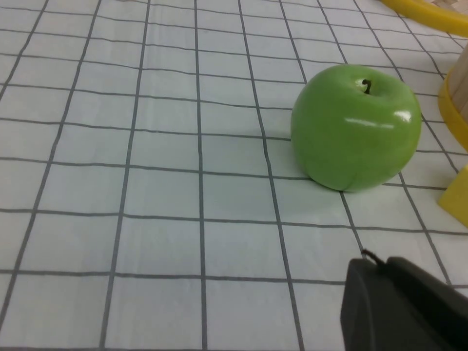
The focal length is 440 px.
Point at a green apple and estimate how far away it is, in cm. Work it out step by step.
Position in the image: (356, 110)
Edges: (292, 110), (415, 148)
Size in the image = √((415 - 292)² + (148 - 110)²) = 129 px
Actual size ≈ 7.6 cm
Distance from the camera = focal length · actual size / size in the image = 440 · 7.6 / 129 = 25.9 cm
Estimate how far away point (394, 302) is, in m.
0.094
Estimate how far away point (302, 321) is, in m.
0.226
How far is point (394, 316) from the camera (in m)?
0.089
